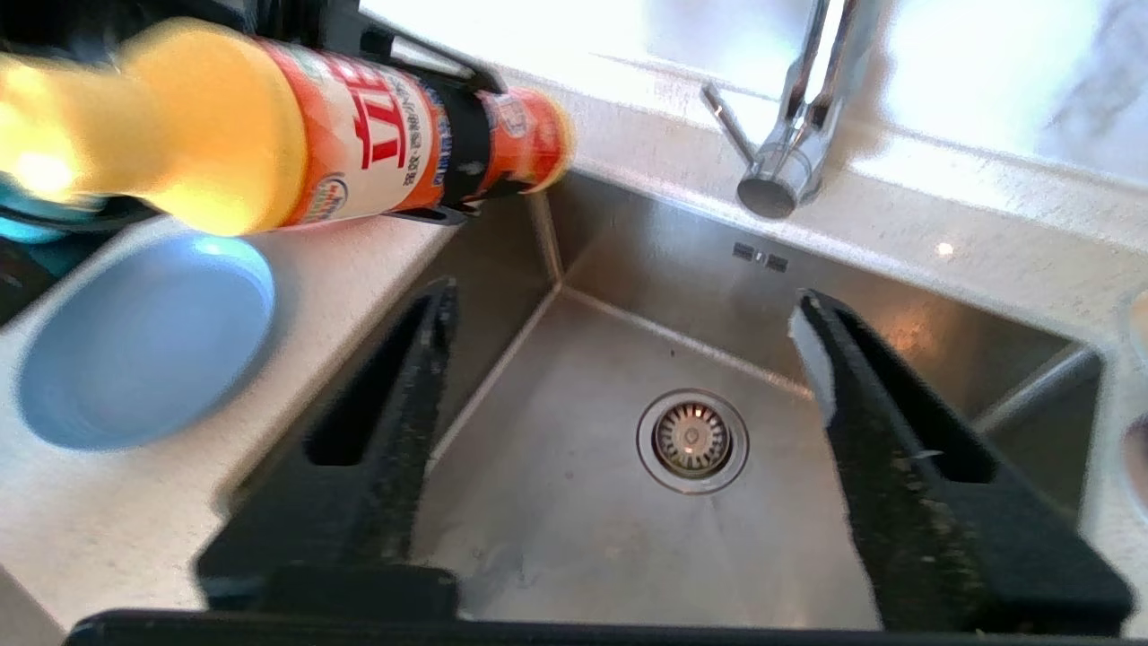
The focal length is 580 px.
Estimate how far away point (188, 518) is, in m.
0.411
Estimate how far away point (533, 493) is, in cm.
61.1
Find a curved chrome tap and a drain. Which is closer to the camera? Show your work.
Curved chrome tap: pixel (778, 182), depth: about 41.7 cm
Drain: pixel (691, 427), depth: about 63.4 cm
Comparison: 41.7 < 63.4
Closer to the camera: curved chrome tap
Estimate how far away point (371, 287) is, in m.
0.513
